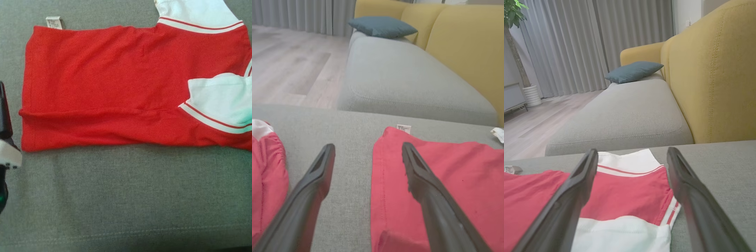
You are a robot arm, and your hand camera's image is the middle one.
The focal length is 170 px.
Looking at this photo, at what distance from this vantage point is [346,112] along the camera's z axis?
37.0 centimetres

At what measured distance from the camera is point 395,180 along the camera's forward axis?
0.218 meters

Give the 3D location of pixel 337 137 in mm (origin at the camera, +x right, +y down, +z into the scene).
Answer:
(-67, 20, 282)

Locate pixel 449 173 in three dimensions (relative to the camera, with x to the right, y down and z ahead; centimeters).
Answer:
(10.2, 6.8, 24.6)

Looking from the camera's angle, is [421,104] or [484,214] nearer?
[484,214]

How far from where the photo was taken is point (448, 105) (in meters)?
0.576

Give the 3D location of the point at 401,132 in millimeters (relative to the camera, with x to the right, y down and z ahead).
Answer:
(38, 10, 281)

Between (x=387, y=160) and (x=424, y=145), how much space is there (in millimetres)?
80

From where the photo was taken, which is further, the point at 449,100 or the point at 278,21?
the point at 278,21

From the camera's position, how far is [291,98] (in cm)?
109.7

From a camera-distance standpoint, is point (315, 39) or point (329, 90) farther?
point (315, 39)

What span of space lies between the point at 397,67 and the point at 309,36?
2790mm

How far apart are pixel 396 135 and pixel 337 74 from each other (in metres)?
1.466

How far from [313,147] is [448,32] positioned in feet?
4.029

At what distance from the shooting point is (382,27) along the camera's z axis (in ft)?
4.726

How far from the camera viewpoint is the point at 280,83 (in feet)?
4.056

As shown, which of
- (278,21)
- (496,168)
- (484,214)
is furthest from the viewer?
(278,21)

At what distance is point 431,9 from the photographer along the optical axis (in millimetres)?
1493

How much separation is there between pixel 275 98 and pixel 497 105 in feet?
3.865

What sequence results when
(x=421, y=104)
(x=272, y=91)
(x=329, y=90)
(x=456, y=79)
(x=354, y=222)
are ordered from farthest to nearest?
(x=329, y=90) → (x=272, y=91) → (x=456, y=79) → (x=421, y=104) → (x=354, y=222)

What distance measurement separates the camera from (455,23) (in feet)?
3.568

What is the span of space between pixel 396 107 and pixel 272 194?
0.433 m

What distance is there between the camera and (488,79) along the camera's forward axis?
0.754 m
